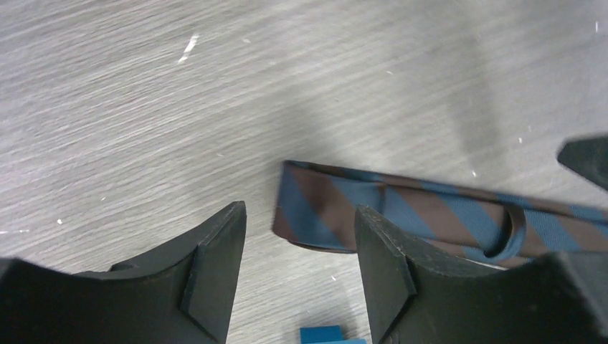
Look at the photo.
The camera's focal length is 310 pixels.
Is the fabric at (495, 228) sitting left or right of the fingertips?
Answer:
right
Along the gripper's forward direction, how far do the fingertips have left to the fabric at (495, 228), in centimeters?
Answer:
3.1
